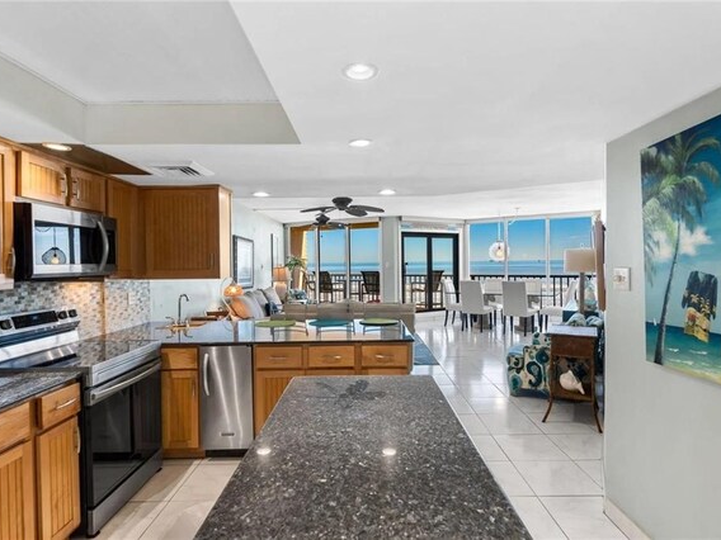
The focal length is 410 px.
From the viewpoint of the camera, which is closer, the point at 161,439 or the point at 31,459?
the point at 31,459

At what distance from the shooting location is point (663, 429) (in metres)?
1.97

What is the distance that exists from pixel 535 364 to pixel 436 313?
5.52 metres

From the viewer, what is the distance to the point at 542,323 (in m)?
8.62

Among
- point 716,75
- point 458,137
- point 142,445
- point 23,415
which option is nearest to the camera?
point 716,75

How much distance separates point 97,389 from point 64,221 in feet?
3.21

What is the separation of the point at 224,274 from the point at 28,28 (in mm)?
2133

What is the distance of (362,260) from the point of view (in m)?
9.70

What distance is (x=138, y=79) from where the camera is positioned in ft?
6.64

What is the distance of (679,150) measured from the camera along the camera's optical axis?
5.96ft

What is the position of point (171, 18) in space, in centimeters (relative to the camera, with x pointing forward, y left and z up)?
(149, 67, 90)

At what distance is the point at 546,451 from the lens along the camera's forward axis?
10.2 feet

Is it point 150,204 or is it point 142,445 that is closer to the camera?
point 142,445

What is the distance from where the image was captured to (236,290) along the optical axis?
3.60 meters

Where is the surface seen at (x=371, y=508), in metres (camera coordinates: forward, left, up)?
(0.89, -0.02, -0.52)

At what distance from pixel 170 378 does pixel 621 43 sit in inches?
122

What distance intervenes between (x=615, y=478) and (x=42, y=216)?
3473mm

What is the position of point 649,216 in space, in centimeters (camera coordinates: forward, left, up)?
(202, -142, 27)

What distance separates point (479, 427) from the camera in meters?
3.55

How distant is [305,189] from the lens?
12.5 ft

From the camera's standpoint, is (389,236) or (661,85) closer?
(661,85)

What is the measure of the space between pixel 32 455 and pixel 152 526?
2.64ft

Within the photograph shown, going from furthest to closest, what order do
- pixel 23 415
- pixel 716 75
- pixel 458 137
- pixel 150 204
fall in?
pixel 150 204
pixel 458 137
pixel 23 415
pixel 716 75
